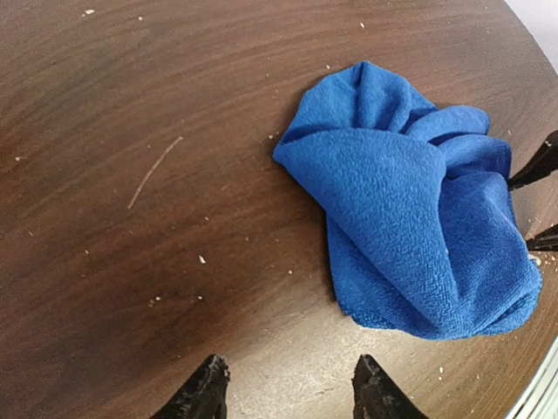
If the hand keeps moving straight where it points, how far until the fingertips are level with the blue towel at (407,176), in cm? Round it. 8 cm
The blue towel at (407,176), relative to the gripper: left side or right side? Right
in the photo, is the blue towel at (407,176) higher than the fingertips Yes
